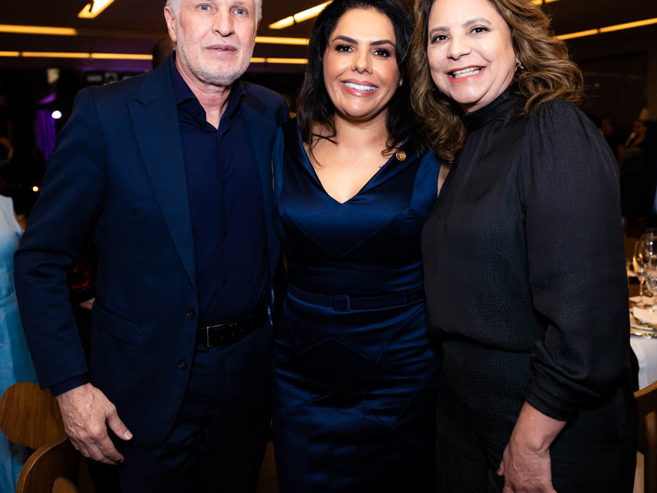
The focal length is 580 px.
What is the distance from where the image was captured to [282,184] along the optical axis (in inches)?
74.6

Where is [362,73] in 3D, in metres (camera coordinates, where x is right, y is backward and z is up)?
(0.11, -1.84, 0.56)

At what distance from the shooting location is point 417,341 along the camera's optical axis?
1.85 m

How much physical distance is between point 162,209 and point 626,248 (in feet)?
12.4

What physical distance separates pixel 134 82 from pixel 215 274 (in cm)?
60

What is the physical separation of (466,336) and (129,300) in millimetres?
894

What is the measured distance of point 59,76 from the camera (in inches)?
514

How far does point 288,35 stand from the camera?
33.8 feet

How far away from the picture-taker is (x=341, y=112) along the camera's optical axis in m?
1.97

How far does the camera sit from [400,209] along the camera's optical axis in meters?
1.80

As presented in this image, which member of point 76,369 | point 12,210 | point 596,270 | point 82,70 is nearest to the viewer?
point 596,270

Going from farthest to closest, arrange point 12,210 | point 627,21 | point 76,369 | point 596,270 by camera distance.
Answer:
point 627,21
point 12,210
point 76,369
point 596,270

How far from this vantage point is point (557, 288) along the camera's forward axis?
1.15 metres

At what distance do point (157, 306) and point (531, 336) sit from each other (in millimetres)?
950

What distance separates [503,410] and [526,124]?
649 mm

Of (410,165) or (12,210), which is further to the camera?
(12,210)

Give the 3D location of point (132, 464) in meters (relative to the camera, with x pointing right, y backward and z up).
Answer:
(-0.55, -1.63, -0.61)

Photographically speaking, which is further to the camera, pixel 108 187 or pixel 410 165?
pixel 410 165

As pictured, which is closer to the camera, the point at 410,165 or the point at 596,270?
the point at 596,270

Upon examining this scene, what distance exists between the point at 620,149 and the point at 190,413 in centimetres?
1012

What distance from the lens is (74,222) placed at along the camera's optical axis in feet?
4.90

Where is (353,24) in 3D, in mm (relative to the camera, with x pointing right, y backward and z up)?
(83, -1855, 722)

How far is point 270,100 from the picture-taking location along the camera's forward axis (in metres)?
2.08
